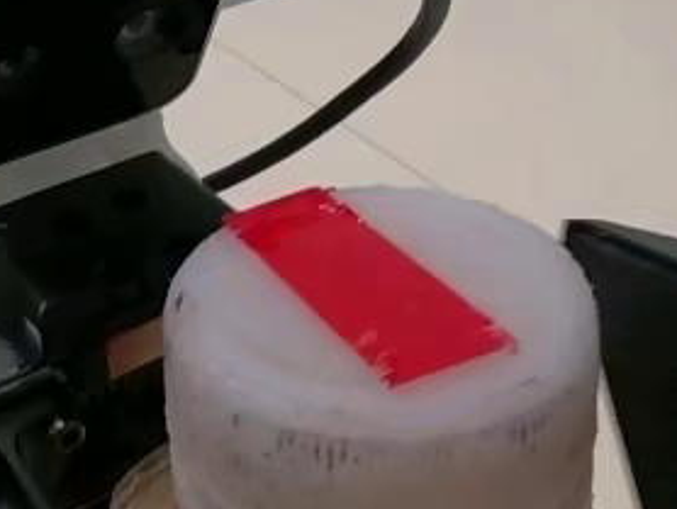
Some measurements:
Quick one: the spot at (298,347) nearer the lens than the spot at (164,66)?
yes
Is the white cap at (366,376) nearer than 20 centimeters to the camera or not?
yes
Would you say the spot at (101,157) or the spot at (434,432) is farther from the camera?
The spot at (101,157) lies farther out.
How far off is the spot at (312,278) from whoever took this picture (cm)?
Its depth is about 9.1 centimeters.
